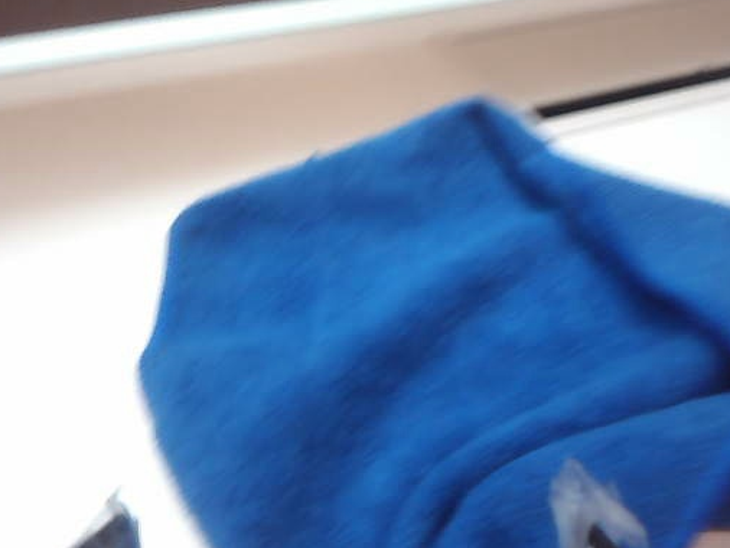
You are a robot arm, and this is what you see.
Q: Range to pixel 243,338?
[A] 13 cm
[B] 60 cm
[C] 36 cm
[D] 22 cm
A: [D] 22 cm
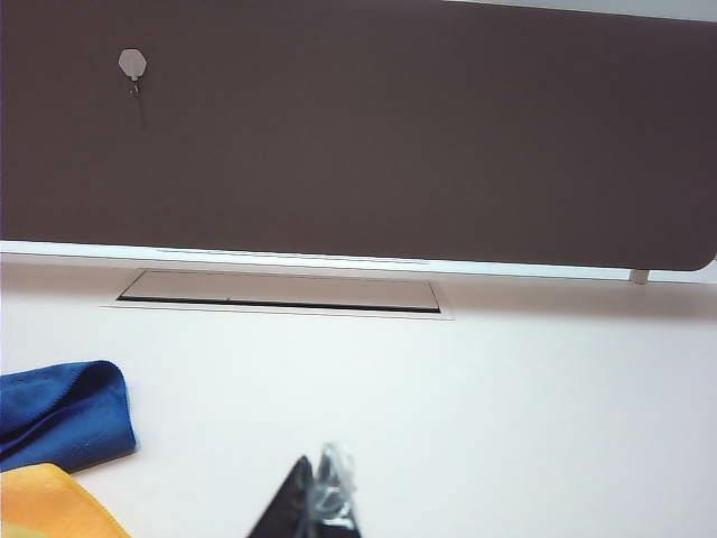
Q: Range to pixel 464,417?
[A] 42 cm
[B] 20 cm
[C] 187 cm
[D] 88 cm
A: [A] 42 cm
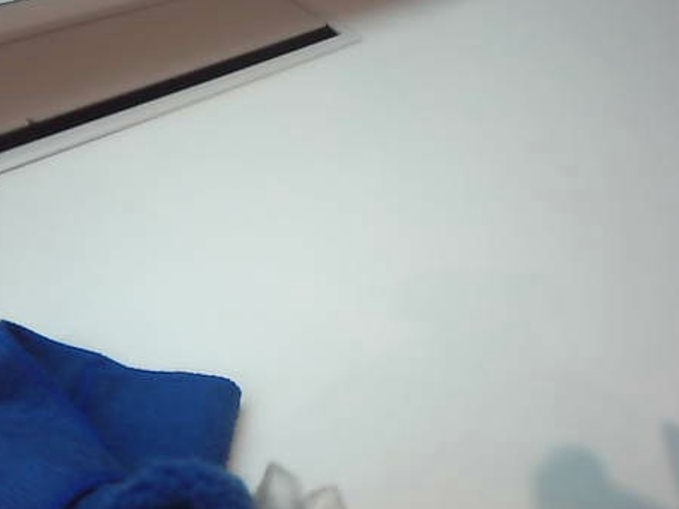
Q: Range to pixel 149,144?
[A] 71 cm
[B] 40 cm
A: [B] 40 cm
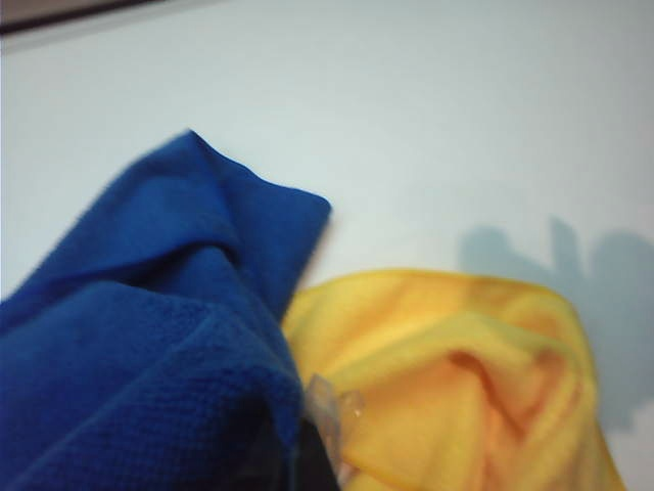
Q: Range to pixel 323,56?
[A] 38 cm
[B] 72 cm
[C] 137 cm
A: [A] 38 cm
